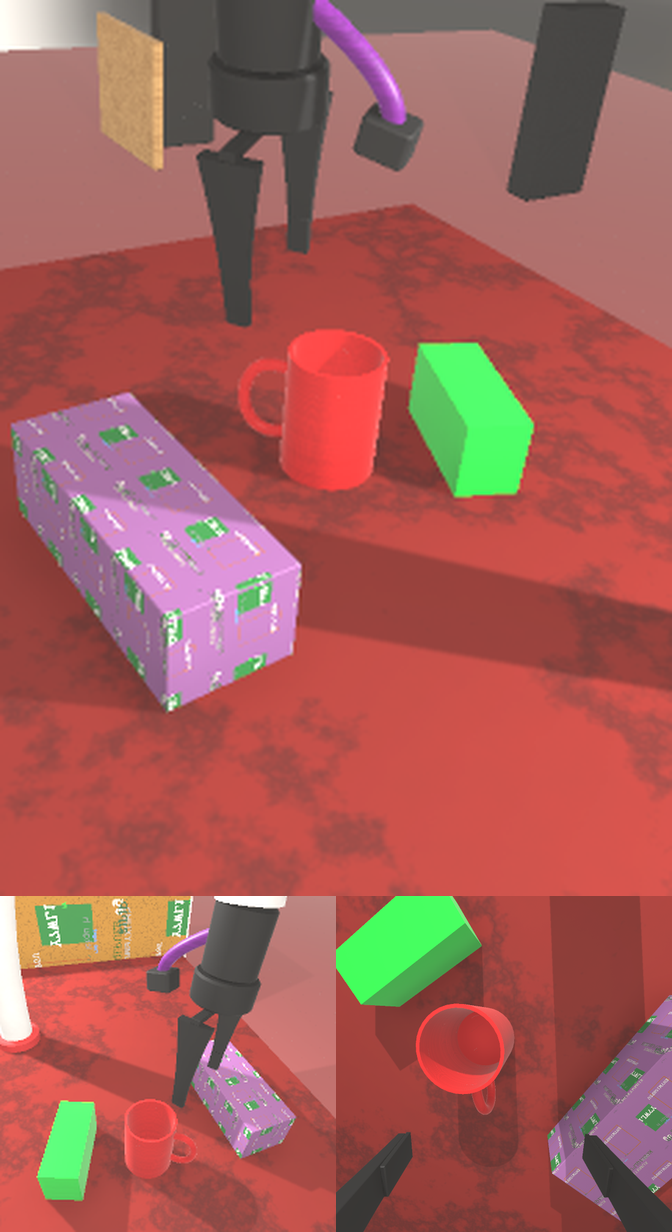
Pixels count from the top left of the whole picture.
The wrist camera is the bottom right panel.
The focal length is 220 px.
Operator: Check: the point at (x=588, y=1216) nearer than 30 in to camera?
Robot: Yes
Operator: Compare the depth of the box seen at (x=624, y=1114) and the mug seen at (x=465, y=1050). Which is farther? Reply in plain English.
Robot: For the box seen at (x=624, y=1114) versus the mug seen at (x=465, y=1050), the deeper object is the mug.
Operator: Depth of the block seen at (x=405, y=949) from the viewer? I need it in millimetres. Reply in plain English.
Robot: The block seen at (x=405, y=949) lies at roughly 197 mm from the camera.
